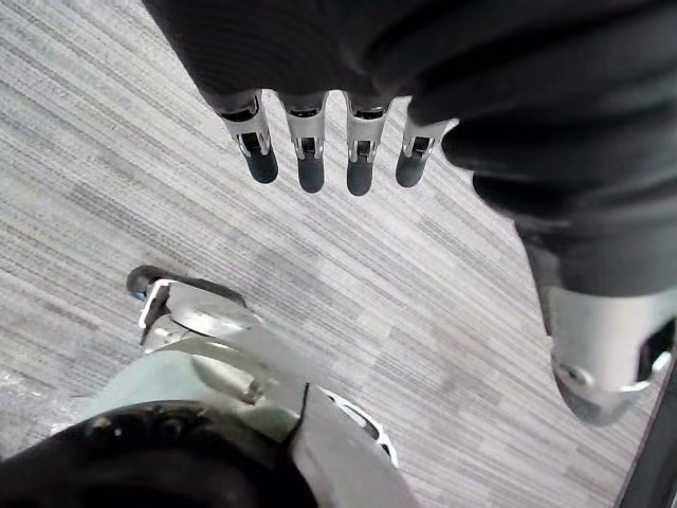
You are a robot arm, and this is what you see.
The point at (276,56) and the point at (454,376) differ in depth, and the closer of them is the point at (276,56).
Of the point at (611,222) and the point at (589,338), the more distant from the viewpoint is the point at (589,338).
As the crow flies, the point at (589,338) to the point at (276,56) is 11.5 centimeters.
The camera sees the point at (220,249) at a depth of 55.1 centimeters.
The point at (417,346) is at a depth of 69.3 centimeters.
The point at (513,333) lies at roughly 78.8 centimeters from the camera.
